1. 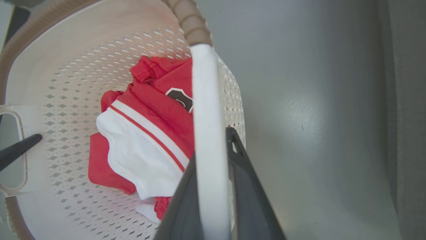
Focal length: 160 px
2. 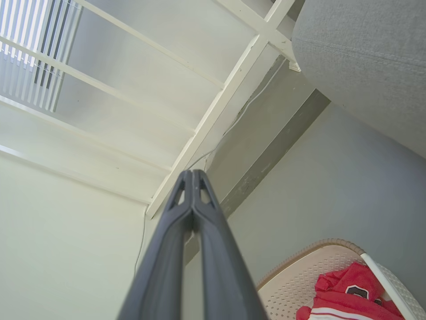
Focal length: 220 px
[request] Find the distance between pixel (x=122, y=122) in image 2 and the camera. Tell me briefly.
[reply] Estimated at 95 centimeters.
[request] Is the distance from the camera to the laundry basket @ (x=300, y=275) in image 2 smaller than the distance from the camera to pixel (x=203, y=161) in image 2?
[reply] yes
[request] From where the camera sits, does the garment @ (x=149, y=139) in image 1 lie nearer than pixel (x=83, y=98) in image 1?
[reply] yes
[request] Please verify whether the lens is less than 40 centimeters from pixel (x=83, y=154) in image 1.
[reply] yes
